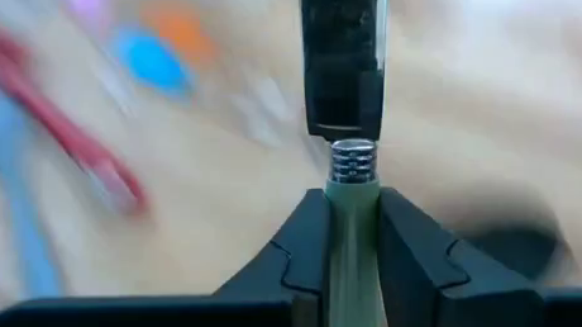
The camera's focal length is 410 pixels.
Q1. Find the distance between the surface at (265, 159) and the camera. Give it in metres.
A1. Close to 0.307 m.

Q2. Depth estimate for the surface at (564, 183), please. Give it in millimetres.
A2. Estimated at 256 mm.

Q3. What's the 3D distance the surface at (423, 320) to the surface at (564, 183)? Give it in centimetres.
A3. About 24.3 cm.

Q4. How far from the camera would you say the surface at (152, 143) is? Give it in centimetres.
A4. It's 33.2 cm away.

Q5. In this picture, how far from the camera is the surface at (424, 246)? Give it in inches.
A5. About 2.9 in from the camera.

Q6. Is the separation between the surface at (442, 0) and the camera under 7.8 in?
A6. no

